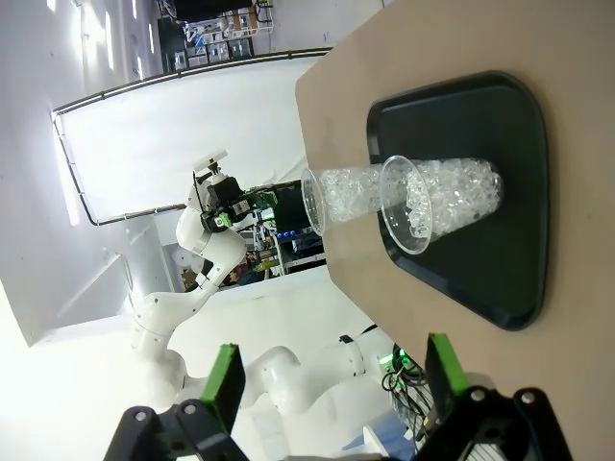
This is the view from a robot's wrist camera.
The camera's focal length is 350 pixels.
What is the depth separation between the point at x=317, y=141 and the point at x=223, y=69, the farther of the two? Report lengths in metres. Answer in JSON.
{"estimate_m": 1.25}
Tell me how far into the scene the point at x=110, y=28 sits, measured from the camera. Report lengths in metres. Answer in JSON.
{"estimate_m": 3.75}
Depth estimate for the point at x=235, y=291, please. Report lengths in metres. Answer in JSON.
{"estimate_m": 1.94}
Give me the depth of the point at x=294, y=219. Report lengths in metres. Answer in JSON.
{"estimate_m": 2.52}
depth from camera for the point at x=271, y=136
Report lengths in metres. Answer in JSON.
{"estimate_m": 2.31}
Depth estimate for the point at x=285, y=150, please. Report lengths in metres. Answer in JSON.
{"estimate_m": 2.36}
